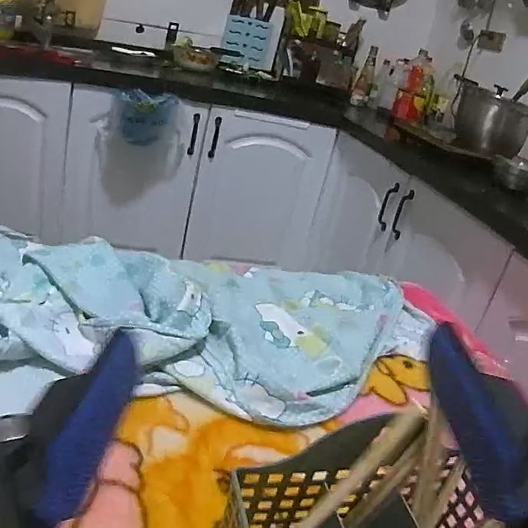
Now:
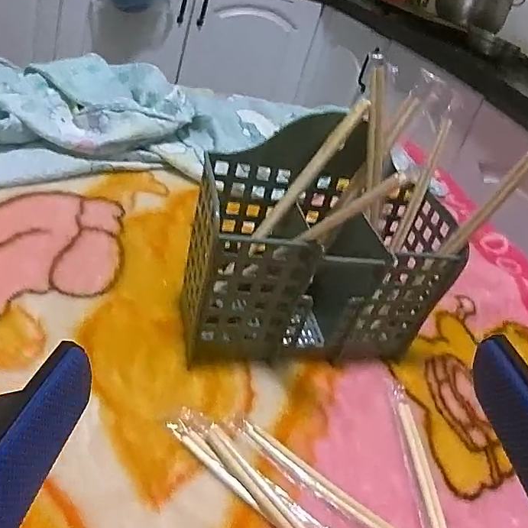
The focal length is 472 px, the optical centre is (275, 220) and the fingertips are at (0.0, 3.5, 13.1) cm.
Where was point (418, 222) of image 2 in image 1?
[453, 497]
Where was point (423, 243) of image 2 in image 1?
[456, 518]
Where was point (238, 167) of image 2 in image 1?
[270, 477]
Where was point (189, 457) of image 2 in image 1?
out of view
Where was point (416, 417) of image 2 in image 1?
out of view
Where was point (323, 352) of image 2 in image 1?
out of view
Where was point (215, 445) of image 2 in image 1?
out of view
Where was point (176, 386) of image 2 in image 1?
out of view
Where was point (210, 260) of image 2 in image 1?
out of view
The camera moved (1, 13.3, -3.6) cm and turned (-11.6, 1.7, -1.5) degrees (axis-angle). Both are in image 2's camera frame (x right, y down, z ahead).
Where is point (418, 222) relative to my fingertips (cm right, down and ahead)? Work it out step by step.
Same point in image 1: (453, 497)
Lens distortion: too large to triangulate
Depth ≈ 35.7 cm
Right of the camera ≈ 11.2 cm
Down from the camera ≈ 0.2 cm
From the fingertips = (right, down, depth) - fingertips = (11.2, 0.2, 35.7) - (0.0, 3.5, 13.1) = (11.2, -3.3, 22.6) cm
Would closing now pinch that exact spot? no
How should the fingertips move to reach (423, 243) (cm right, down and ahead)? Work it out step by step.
Same point in image 1: (456, 518)
Lens distortion: too large to triangulate
Depth ≈ 34.8 cm
Right of the camera ≈ 11.3 cm
Down from the camera ≈ 1.7 cm
From the fingertips = (right, down, depth) - fingertips = (11.3, 1.7, 34.8) - (0.0, 3.5, 13.1) = (11.3, -1.8, 21.7) cm
Would closing now pinch that exact spot? no
